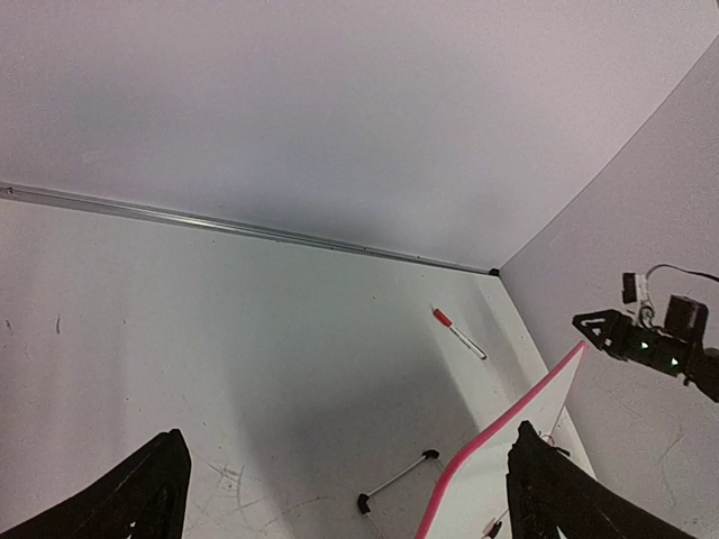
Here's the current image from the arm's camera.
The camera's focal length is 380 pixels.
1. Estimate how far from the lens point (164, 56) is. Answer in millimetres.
Approx. 376 millimetres.
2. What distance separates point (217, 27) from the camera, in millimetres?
Approx. 371 millimetres.
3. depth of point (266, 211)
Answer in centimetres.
Approx. 62.8 centimetres.
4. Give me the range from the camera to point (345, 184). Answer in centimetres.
Approx. 63.0 centimetres.
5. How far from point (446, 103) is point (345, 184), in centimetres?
Approx. 21.3 centimetres.
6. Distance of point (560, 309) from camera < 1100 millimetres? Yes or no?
Yes.
